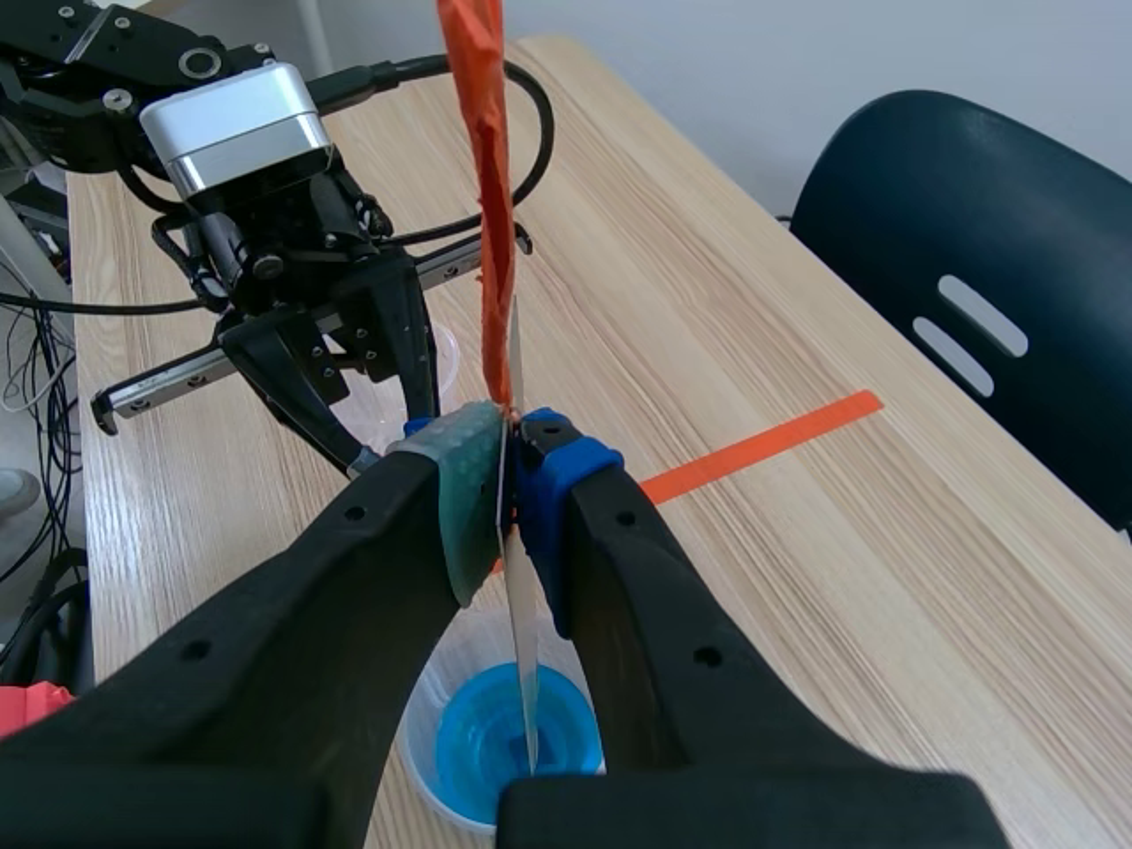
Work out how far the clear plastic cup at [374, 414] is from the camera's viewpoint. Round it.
About 51 centimetres
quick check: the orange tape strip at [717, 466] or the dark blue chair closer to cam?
The orange tape strip
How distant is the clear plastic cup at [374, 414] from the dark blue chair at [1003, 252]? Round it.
About 52 centimetres
